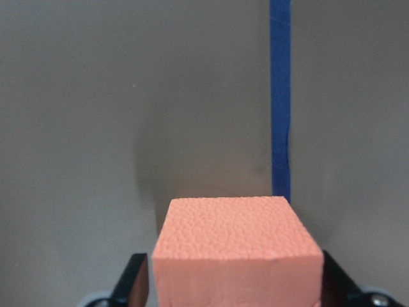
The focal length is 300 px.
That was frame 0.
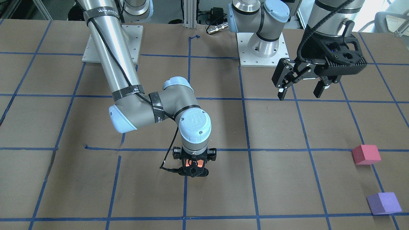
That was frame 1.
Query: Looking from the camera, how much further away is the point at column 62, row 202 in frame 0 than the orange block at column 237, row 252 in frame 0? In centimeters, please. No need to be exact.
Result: 6 centimetres.
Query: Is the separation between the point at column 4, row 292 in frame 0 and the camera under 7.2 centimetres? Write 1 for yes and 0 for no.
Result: 0
